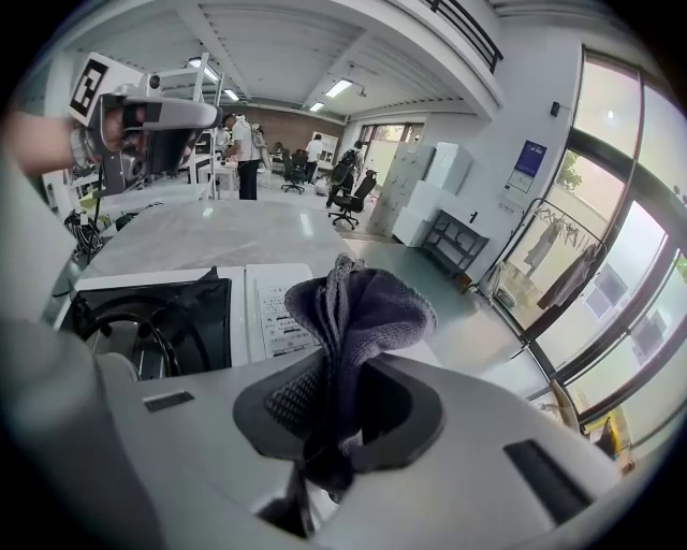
Q: Compare the depth of the spot at pixel <463, 334> and the spot at pixel <485, 275>. Which is farther?
A: the spot at pixel <485, 275>
Q: Is distance camera to the spot at pixel <399, 258> smaller than 4 m?
A: yes
Q: What's the distance to the spot at pixel <451, 331> from the camera position? Round it.
A: ~1.3 m
Q: The spot at pixel <377, 165> or the spot at pixel <322, 132>, farther from camera?
A: the spot at pixel <322, 132>
Q: Could you estimate how far the spot at pixel <441, 344> is from the camera? Round it.
A: ~1.2 m
Q: Determine the distance from the spot at pixel <377, 165> to the spot at pixel <399, 258>. Round it.
A: ~3.1 m
